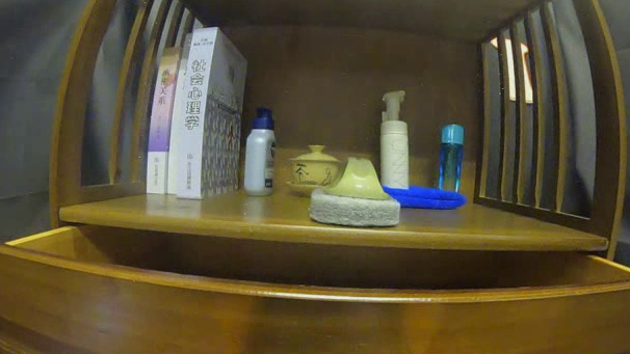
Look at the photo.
[INFO] nearer item, the blue bottle at (450, 156) vs the point at (586, 280): the point at (586, 280)
[INFO] closer to camera (the countertop stand books at (206, 111) vs the pump bottle at (393, 143)): the countertop stand books
[INFO] the countertop stand books at (206, 111)–the white bottle at (261, 153) distance: 10.5 cm
[INFO] camera distance difference the white bottle at (261, 153) vs the point at (346, 298): 33.0 cm
[INFO] more remote of the point at (77, 200) and the small yellow lidded jar at (313, 168): the small yellow lidded jar at (313, 168)
[INFO] distance from camera to the point at (549, 232): 27.0 cm
